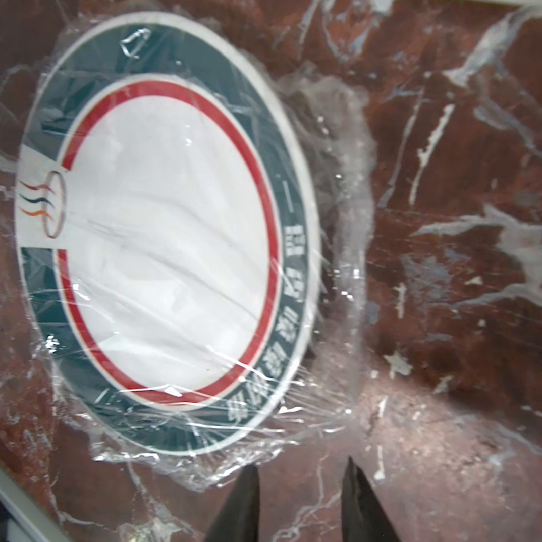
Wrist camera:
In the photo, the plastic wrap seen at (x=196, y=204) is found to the left of the gripper.
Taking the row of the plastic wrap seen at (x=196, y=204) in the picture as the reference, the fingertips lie below it.
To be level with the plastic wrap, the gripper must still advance 8.9 cm.
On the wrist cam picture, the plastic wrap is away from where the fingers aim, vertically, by 5.0 cm up.
